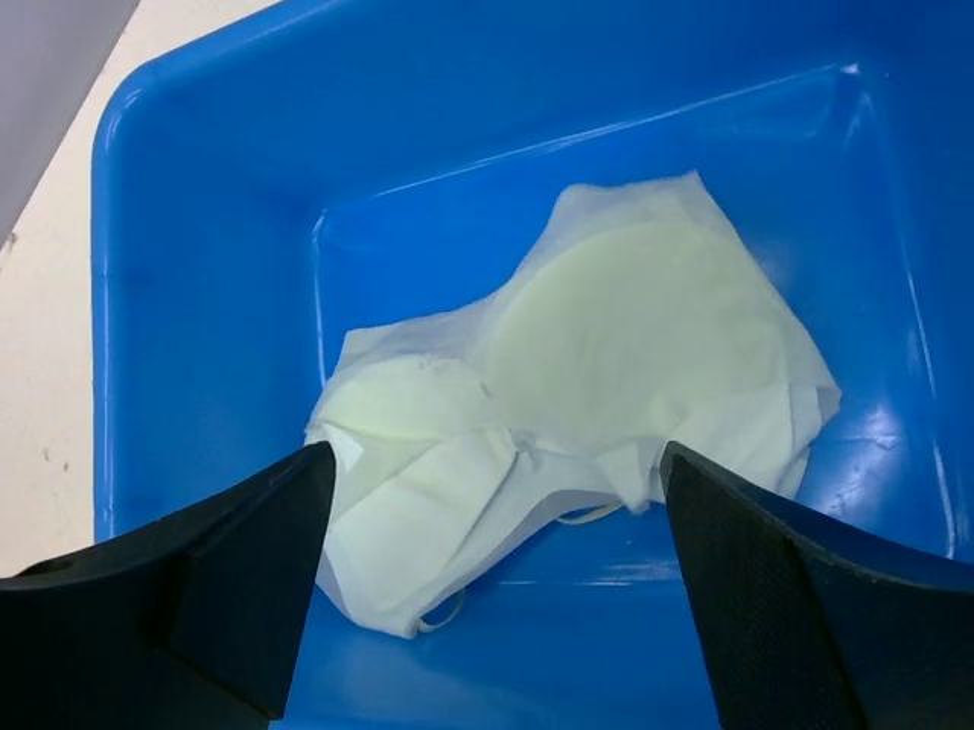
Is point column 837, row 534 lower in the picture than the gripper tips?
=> Yes.
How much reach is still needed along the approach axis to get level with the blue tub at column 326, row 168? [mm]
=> Looks like 226 mm.
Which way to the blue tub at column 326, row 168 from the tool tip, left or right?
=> Left.
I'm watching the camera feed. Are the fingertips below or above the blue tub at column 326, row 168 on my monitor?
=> The fingertips appear below the blue tub at column 326, row 168 in the image.
